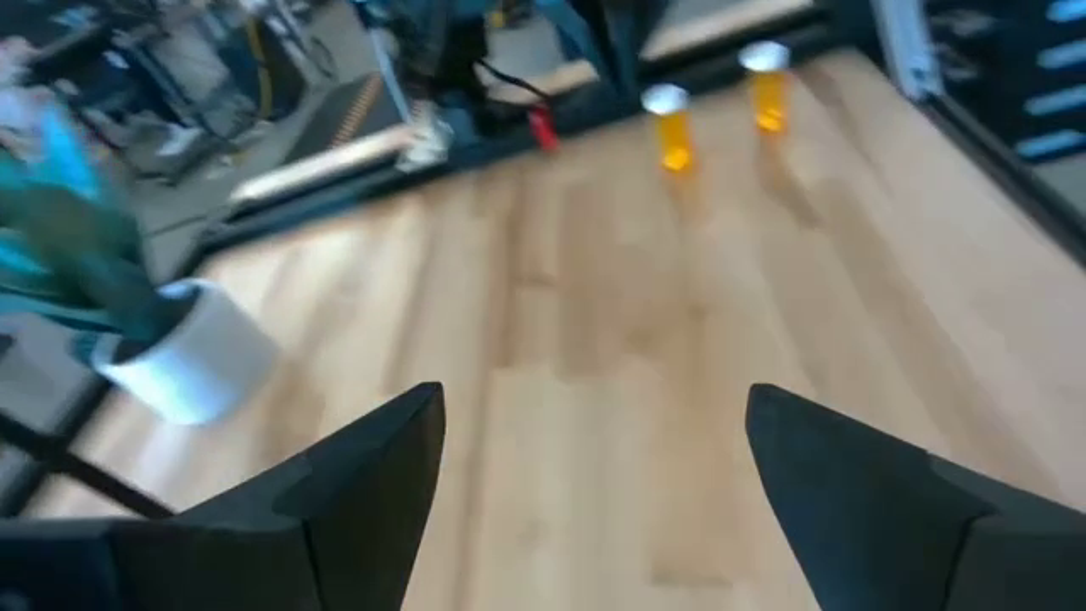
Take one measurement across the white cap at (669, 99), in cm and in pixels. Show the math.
Actual span ≈ 3.4 cm
Edge pixels: (642, 99), (688, 99)
Apparent span = 688 - 642 = 46 px
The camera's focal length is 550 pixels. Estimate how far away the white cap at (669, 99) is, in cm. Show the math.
Distance from the camera = focal length * actual span / apparent span = 550 * 3.4 / 46 = 40.7 cm
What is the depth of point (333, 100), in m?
3.76
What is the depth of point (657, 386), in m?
0.31
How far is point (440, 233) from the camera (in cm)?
50.3
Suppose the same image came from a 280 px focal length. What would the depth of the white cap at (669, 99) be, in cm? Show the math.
Distance from the camera = focal length * actual span / apparent span = 280 * 3.4 / 46 = 20.7 cm
